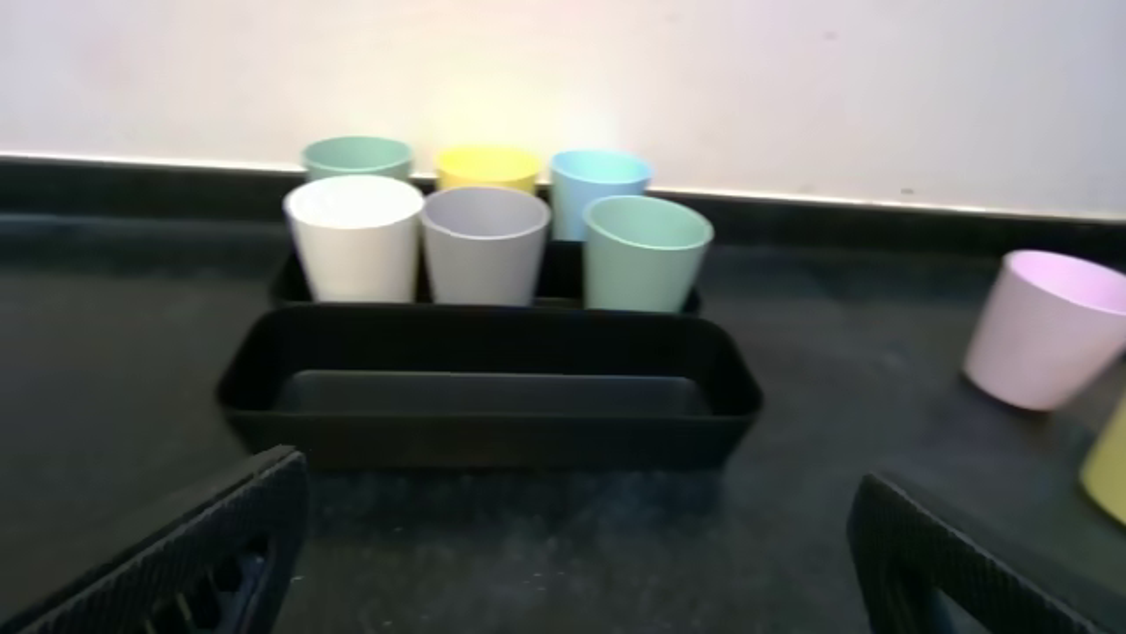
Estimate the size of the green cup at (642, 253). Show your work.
Physical size ≈ 7.0 cm
Endpoints: (584, 253), (702, 253)
Apparent size = 702 − 584 = 118 px
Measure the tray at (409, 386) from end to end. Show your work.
Physical size ≈ 26.3 cm
Endpoints: (219, 387), (757, 387)
Apparent size = 757 − 219 = 538 px
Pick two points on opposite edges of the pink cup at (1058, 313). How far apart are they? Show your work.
Physical size ≈ 10.6 cm
Endpoints: (1027, 407), (1076, 259)
Apparent size = √((1076 − 1027)² + (407 − 259)²) = 156 px
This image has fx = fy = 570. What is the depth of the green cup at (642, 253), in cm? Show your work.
Depth = focal length × physical size / apparent size = 570 × 7.0 / 118 = 33.8 cm
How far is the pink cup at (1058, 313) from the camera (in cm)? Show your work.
Depth = focal length × physical size / apparent size = 570 × 10.6 / 156 = 38.7 cm
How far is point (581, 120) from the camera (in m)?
0.455
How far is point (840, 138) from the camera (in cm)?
49.2
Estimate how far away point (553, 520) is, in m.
0.263
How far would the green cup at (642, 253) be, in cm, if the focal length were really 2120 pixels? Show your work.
Depth = focal length × physical size / apparent size = 2120 × 7.0 / 118 = 125.8 cm
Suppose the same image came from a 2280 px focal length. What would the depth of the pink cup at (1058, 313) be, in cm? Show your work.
Depth = focal length × physical size / apparent size = 2280 × 10.6 / 156 = 154.9 cm
